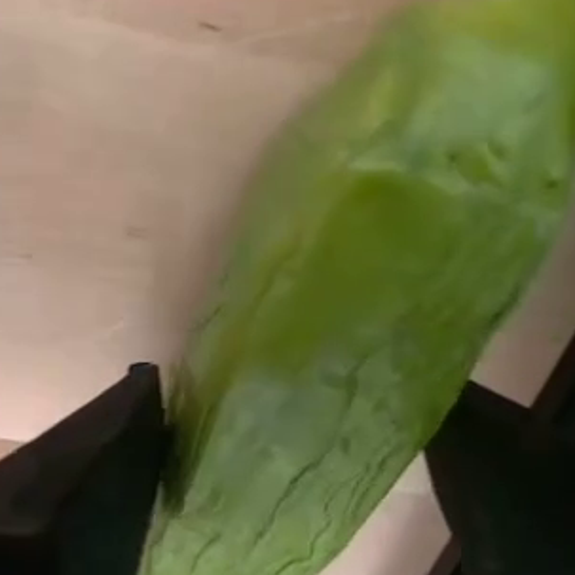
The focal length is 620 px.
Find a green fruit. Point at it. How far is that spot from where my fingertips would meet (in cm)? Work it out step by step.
Where the fingertips would meet: at (299, 387), depth ≈ 10.9 cm
Green fruit: at (407, 204), depth ≈ 7.1 cm
Forward = object depth - fingertip depth = 7.1 - 10.9 = -3.8 cm
Right of the fingertips ≈ 0.9 cm
Down from the fingertips ≈ -2.8 cm
Straight-line distance = √(forward² + right² + down²) = √((-3.8)² + 0.9² + (-2.8)²) = 4.8 cm
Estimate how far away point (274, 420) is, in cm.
8.6
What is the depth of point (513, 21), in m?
0.068
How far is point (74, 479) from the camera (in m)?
0.065
